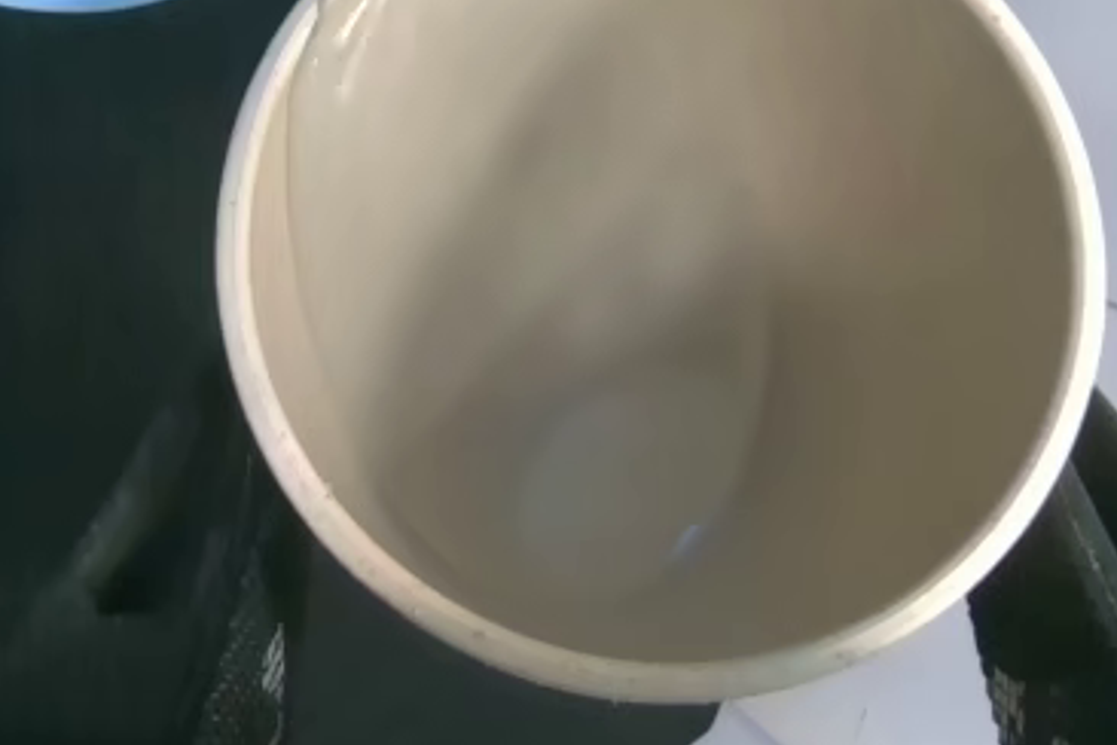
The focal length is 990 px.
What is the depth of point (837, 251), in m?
0.11
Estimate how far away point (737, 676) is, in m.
0.07
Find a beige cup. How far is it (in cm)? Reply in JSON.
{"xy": [666, 337], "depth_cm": 12.7}
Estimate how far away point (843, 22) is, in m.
0.10
